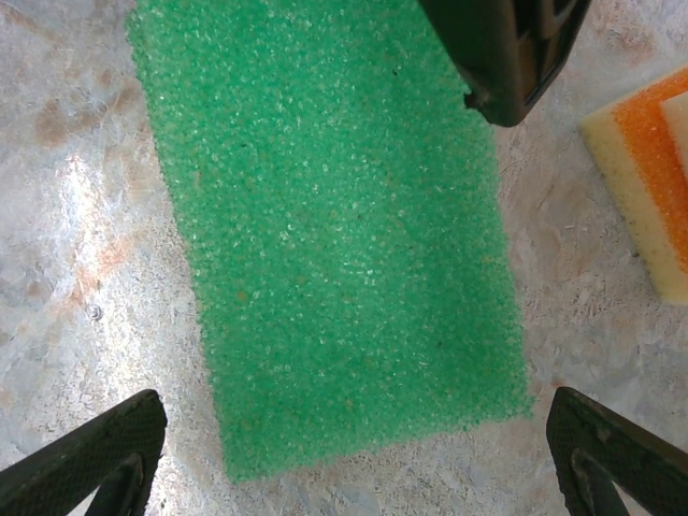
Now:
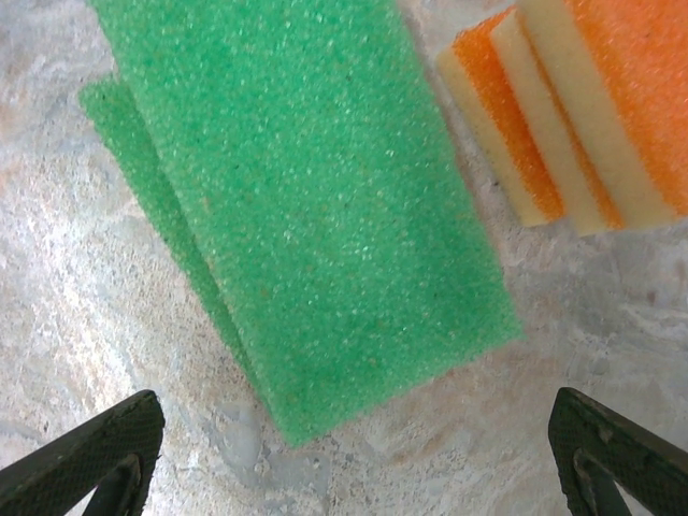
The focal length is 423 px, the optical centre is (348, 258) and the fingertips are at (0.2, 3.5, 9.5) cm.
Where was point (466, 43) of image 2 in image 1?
[629, 111]
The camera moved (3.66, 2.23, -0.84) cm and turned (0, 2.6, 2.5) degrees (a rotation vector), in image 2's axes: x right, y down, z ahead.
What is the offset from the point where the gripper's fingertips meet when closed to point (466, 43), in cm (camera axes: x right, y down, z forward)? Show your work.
Match in image 1: (629, 111)
Lens distortion: small
Corrected for the turn = (629, 111) rotated by (0, -2.6, -2.5) degrees = (596, 104)
Parallax in x = 596 - 466 = 130 px
Pixels from centre = 596 - 348 = 248 px
Depth = (focal length * move right - pixels from centre * move ahead) / parallax = (423 * 3.66 - 248 * (-0.84)) / 130 = (1548.18 - (-208.32)) / 130 = 1756.5 / 130 = 13.5 cm
Right of the camera = (x - centre x) * depth / focal length = (466 - 348) * 13.5 / 423 = 3.8 cm
Down from the camera = (y - centre y) * depth / focal length = (43 - 258) * 13.5 / 423 = -6.9 cm
Offset = (right, down, depth) - fingertips = (3.8, -6.9, 13.5) - (0.2, 3.5, 9.5) = (3.6, -10.4, 4.0) cm
Between the fingers? no
